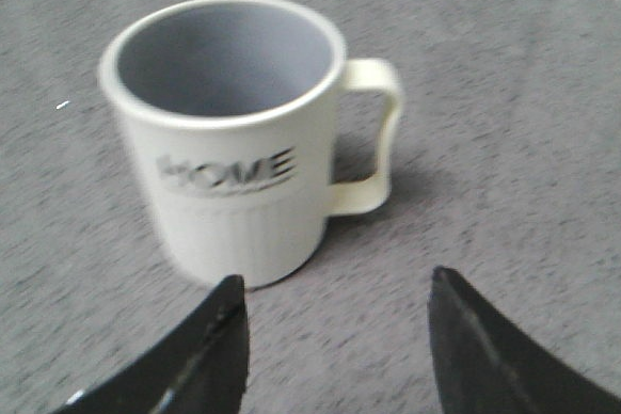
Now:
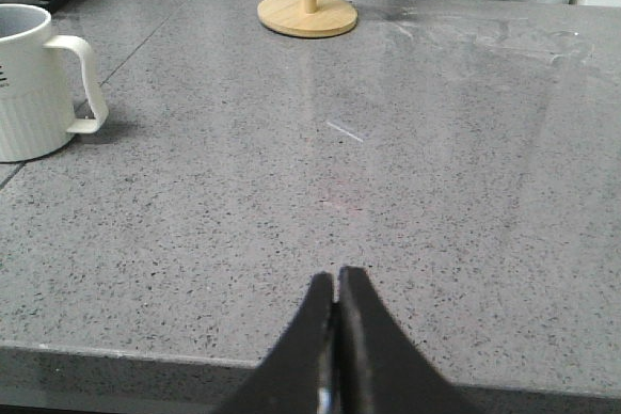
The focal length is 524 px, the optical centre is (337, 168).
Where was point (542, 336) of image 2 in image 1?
out of view
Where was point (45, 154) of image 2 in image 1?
out of view
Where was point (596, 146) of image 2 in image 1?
out of view
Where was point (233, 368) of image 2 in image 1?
out of view
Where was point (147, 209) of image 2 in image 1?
out of view
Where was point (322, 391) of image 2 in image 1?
on the gripper
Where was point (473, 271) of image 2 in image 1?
out of view
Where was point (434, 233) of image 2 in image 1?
hidden
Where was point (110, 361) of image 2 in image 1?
out of view
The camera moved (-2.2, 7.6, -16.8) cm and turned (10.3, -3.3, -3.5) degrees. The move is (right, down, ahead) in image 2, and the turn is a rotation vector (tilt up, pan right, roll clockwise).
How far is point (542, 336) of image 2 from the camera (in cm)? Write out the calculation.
Same point in image 1: out of view, so can't triangulate
Estimated depth ≈ 28.7 cm
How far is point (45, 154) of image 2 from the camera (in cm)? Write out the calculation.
Same point in image 1: out of view, so can't triangulate
Estimated depth ≈ 40.5 cm
